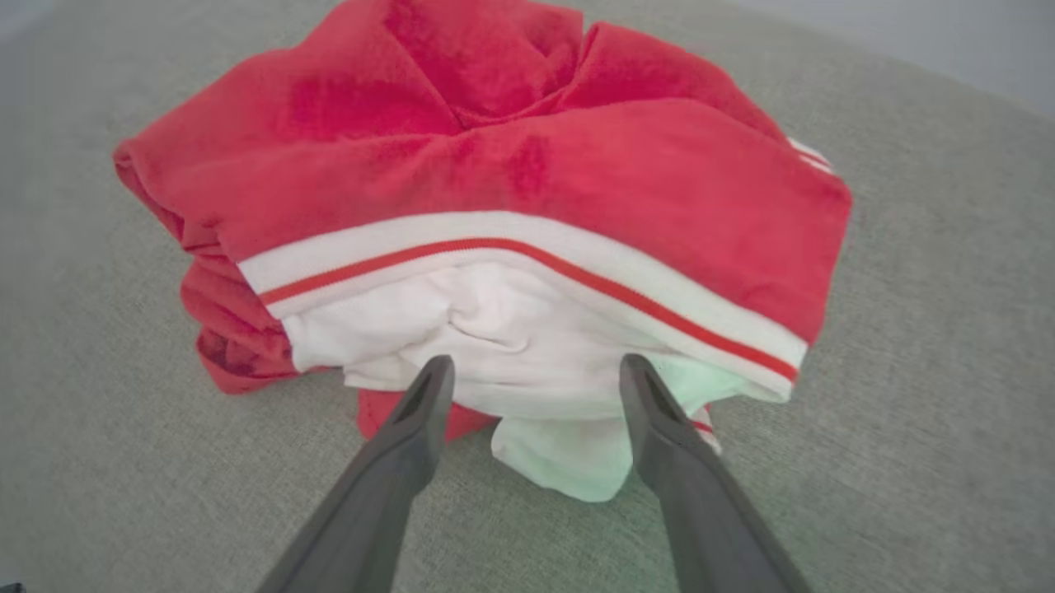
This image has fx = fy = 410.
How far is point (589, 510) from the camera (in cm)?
13.4
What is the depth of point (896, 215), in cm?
17.6
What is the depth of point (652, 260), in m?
0.101
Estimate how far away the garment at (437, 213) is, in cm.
11.6
